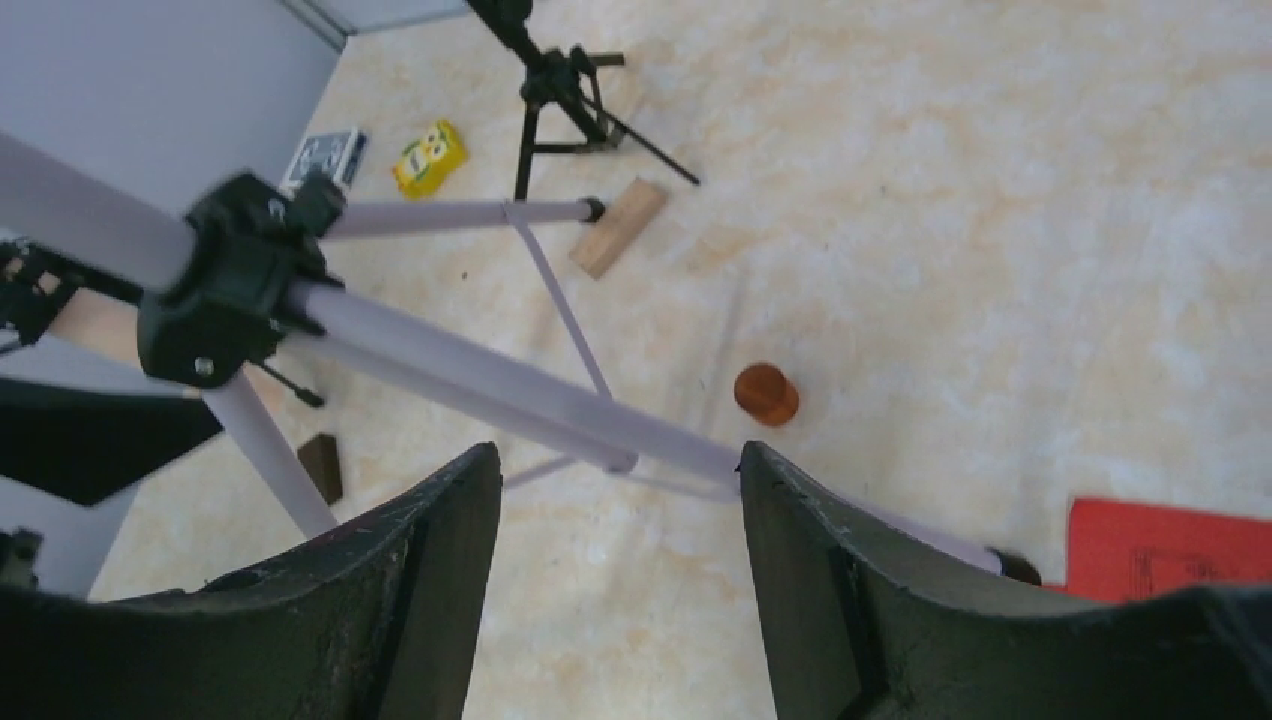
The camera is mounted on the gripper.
A grasp on the small brown cylinder seen at <765, 396> requires a jaw opening of about 3.6 centimeters.
The distance between the camera and the small brown cylinder seen at <765, 396> comes out to 34.3 centimeters.
Comparing how far the small black tripod seen at <554, 71> and the stand seen at <245, 293> are from the camera, the nearer is the stand.
